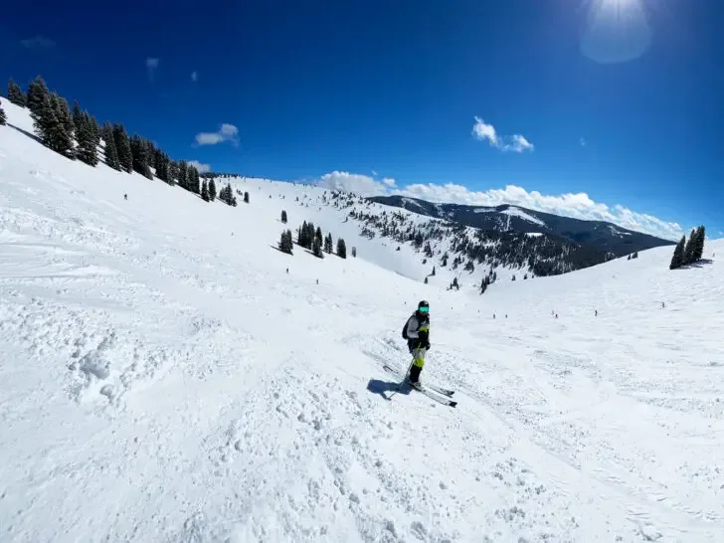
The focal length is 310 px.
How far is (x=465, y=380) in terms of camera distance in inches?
532

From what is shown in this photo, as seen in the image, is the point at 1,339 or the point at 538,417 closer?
the point at 1,339

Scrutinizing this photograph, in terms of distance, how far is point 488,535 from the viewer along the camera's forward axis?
6.02 meters

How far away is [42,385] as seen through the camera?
23.1 feet

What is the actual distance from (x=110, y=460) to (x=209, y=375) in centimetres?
353

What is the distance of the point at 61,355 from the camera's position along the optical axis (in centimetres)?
798

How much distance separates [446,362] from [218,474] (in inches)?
443

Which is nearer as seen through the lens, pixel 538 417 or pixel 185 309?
pixel 538 417

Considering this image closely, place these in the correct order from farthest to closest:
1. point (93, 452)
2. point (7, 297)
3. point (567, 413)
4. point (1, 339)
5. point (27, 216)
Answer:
1. point (27, 216)
2. point (567, 413)
3. point (7, 297)
4. point (1, 339)
5. point (93, 452)

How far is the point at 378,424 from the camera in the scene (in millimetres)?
8477

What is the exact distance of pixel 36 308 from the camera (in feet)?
30.3

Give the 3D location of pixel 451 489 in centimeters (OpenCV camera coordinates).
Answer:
(195, 479, 687)

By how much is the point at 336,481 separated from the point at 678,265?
78.8 metres

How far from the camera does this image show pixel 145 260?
65.8 ft

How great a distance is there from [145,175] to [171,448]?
79.5 metres

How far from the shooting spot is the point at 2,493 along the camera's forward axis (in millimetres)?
4852

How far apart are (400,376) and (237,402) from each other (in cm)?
599

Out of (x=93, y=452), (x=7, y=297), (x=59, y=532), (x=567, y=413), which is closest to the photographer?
(x=59, y=532)

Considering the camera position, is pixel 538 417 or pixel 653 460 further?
pixel 538 417

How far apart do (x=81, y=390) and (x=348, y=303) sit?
1989cm

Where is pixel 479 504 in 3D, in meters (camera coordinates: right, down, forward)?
(2.51, 4.97, 6.67)

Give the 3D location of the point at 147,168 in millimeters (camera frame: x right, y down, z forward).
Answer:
(-47643, -22882, 69562)

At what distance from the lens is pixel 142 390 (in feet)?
26.2
